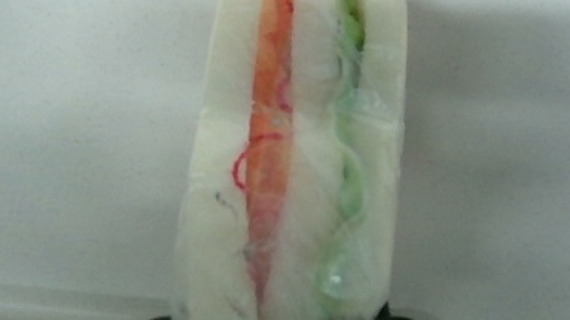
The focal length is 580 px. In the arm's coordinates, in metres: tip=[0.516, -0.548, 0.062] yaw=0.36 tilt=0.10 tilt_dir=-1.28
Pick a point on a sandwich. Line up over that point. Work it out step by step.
Sandwich: at (293, 177)
Spot straight below the gripper: (306, 196)
Error right in the picture ≈ 0.003 m
Error up in the picture ≈ 0.045 m
Picture right, in the arm's axes = (cos(yaw), sin(yaw)) = (cos(0.36), sin(0.36)) = (0.936, 0.352)
Picture up, in the arm's axes = (-sin(yaw), cos(yaw)) = (-0.352, 0.936)
Move = error right × picture right + error up × picture up = 0.003 × (0.936, 0.352) + 0.045 × (-0.352, 0.936) = (-0.013, 0.043) m
New position = tip + move = (0.516, -0.548) + (-0.013, 0.043) = (0.503, -0.505) m
Length of the move = √((-0.013)² + 0.043²) = 0.045 m
Lined up already (within 0.02 m)? 0.045 ≥ 0.02, so no
